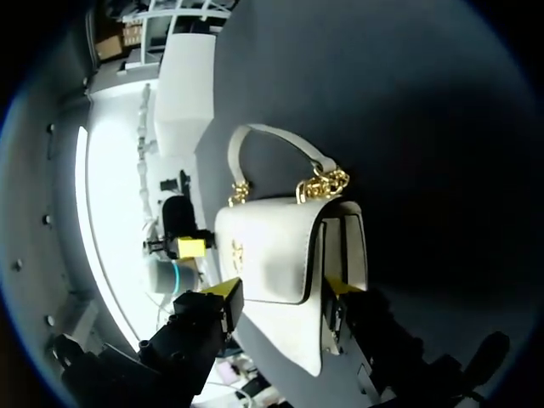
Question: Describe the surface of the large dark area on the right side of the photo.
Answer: plain and unpatterned

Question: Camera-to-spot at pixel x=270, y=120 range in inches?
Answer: roughly 7.3 inches

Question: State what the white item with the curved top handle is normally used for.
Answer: carrying personal belongings

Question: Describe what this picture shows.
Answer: A robot gripper with yellow-tipped fingers is at a white handbag with gold-coloured hardware on a dark surface, with a cluttered workspace in the background.

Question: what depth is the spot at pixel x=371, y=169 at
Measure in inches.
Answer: roughly 4.1 inches

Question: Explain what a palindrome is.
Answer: A palindrome is a word or phrase that reads the same forwards and backwards.

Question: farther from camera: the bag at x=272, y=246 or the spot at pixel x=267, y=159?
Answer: the spot at pixel x=267, y=159

